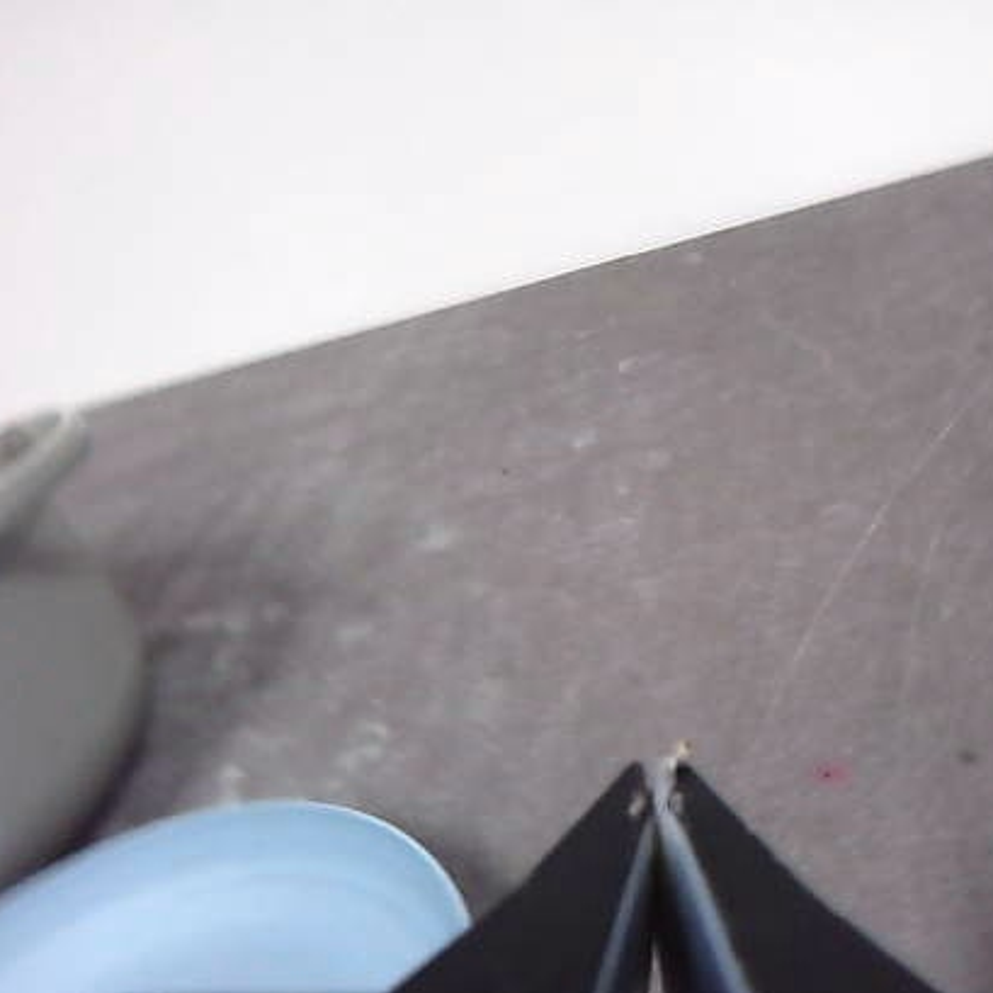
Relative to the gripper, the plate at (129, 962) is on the left.
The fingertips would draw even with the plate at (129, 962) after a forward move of 5.3 inches.
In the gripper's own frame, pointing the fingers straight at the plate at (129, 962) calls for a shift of 5.8 inches to the left and 5.5 inches down.
